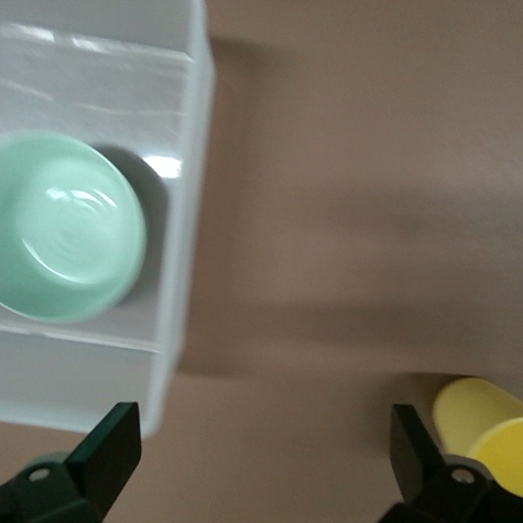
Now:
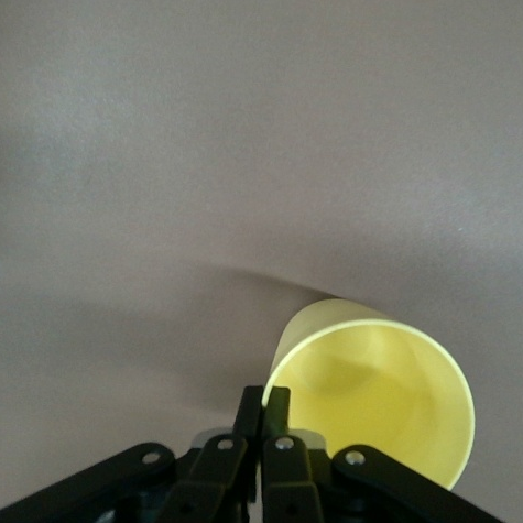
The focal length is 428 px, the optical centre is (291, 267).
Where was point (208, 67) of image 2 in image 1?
[363, 245]
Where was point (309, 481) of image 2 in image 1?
on the gripper
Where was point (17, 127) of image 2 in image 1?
[254, 301]
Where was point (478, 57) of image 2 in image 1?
out of view
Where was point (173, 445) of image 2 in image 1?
[367, 474]
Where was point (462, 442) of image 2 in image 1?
out of view
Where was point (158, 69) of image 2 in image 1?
[333, 252]
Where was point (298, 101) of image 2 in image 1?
[421, 253]
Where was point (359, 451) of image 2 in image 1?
on the gripper
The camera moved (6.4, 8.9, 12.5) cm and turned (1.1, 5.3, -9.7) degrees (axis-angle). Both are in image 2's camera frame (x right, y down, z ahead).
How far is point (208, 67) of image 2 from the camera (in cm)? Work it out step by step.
Match in image 1: (363, 245)
Lens distortion: small
Corrected for the turn = (363, 245) rotated by (-1.1, -5.3, 9.7) degrees = (325, 262)
Disparity in y = 262 - 67 = 195 px
Pixels from centre = 262 - 267 = -5 px
Depth = (focal length * move down - pixels from centre * move ahead) / disparity = (428 * 8.9 - (-5) * 12.5) / 195 = (3809.2 - (-62.5)) / 195 = 3871.7 / 195 = 19.9 cm
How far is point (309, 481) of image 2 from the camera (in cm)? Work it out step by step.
Match in image 1: it moves with the camera, so can't triangulate
Estimated depth: about 9.8 cm
